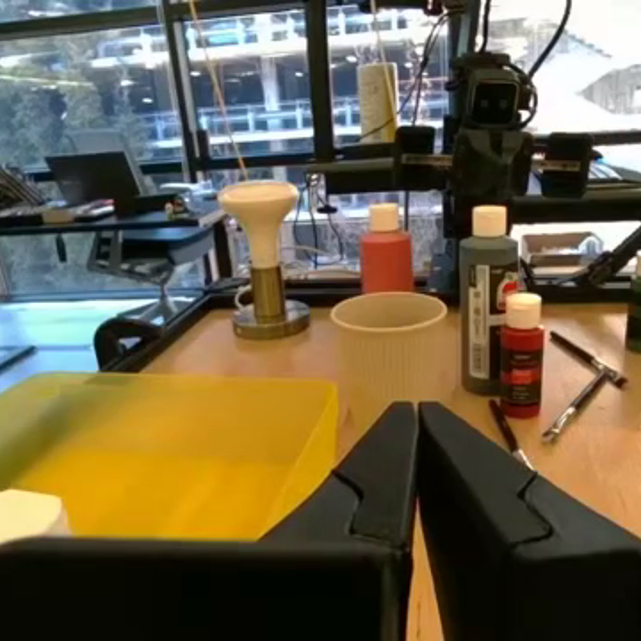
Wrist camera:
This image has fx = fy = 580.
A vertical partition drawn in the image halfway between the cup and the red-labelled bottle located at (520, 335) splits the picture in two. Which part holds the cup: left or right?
left

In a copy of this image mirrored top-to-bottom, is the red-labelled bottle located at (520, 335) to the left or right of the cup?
right

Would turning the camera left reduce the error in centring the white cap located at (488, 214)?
no

